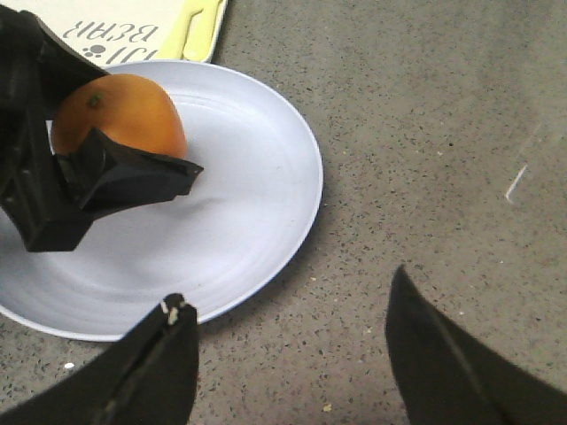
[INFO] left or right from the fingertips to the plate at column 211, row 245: left
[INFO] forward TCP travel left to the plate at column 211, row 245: 153 mm
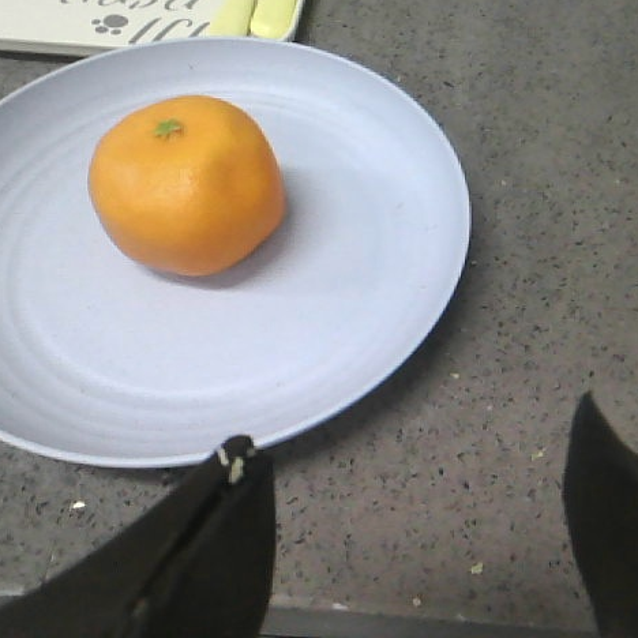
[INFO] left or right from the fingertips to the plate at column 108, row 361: left
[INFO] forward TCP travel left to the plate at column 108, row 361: 141 mm
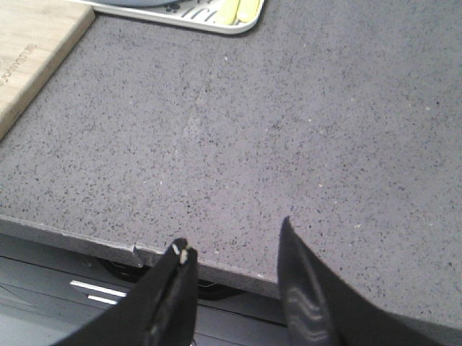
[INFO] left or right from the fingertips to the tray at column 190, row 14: left
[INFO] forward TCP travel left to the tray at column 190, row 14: 373 mm
